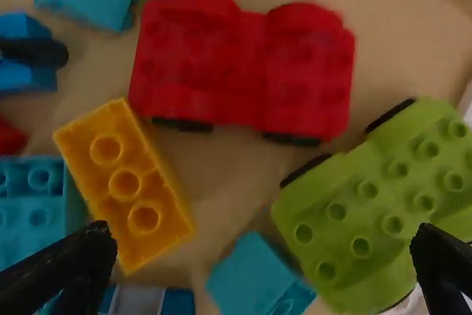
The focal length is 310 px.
How much farther forward along the gripper's pointing direction is the green car at (381, 213) than the fingertips? Reply in plain English. Projected onto the approach axis, the distance from the fingertips to the green car at (381, 213) comes to 2.6 cm.
Would the tool's pointing direction hit within 5 cm of the teal block at (32, 201)? No
How far does the orange block at (123, 184) lie from the point of view of this shot? Reply in plain English. The image puts the orange block at (123, 184) at a depth of 12.7 cm.
Compared with the jaws, is the green car at (381, 213) on the left or the right? Reply in plain English. To line up with the green car at (381, 213), the gripper must shift right.
How much more must the gripper move forward for its fingers to be level with the red car at (242, 66)? Reply in plain English. The forward offset of the red car at (242, 66) from the gripper's fingertips along the tool axis is 5.9 cm.
Estimate the left/right move needed to align the gripper with the orange block at (123, 184). Reply in plain English. The lateral shift required before the jaws line up with the orange block at (123, 184) is 5.7 cm to the left.
